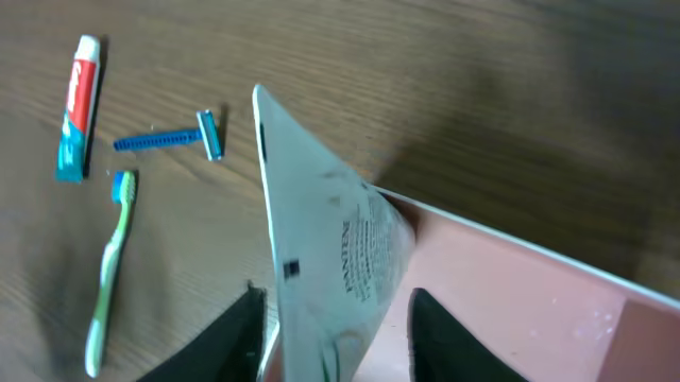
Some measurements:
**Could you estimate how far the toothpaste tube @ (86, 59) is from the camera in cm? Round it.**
34 centimetres

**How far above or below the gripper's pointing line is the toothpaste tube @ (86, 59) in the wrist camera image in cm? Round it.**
up by 5 centimetres

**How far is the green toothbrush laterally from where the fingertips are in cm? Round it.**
left by 20 centimetres

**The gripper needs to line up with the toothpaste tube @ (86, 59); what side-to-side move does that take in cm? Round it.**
left by 25 centimetres

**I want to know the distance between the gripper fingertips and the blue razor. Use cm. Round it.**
28 centimetres

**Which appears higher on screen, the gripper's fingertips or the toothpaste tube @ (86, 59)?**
the toothpaste tube @ (86, 59)

